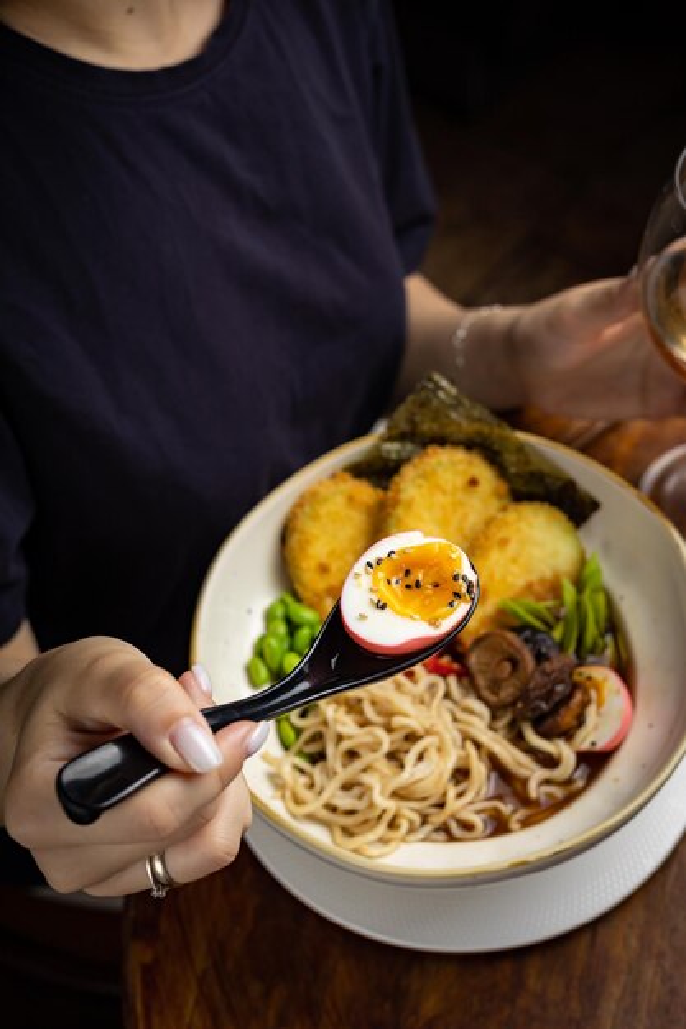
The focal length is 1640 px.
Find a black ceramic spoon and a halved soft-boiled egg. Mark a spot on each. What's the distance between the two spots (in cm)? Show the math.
Black ceramic spoon: at (278, 699), depth ~ 54.6 cm
Halved soft-boiled egg: at (407, 592), depth ~ 58.8 cm
Difference in the image plane ~ 5.6 cm
Depth difference = 58.8 - 54.6 = 4.2 cm
Total distance = sqrt(difference in the image plane**2 + depth difference**2) = sqrt(5.6**2 + 4.2**2) = 7.0 cm
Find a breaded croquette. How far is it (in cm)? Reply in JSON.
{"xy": [329, 536], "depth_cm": 74.1}
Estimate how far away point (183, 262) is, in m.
0.716
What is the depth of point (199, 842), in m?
0.543
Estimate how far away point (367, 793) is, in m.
0.671
